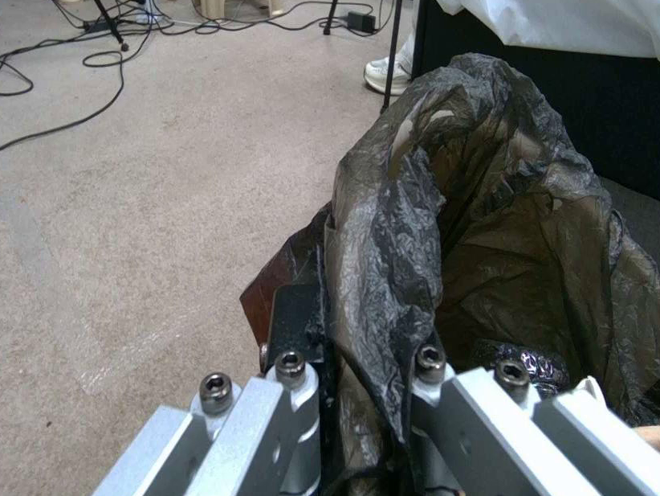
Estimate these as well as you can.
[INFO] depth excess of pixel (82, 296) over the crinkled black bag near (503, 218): 473 mm
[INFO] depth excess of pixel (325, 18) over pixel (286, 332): 1687 mm
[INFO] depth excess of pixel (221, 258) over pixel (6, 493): 285 mm
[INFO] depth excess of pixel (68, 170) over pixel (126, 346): 301 mm
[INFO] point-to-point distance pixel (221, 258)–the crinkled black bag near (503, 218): 628 mm
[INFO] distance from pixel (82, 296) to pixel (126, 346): 139 mm
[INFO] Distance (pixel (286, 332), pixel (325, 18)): 1872 mm
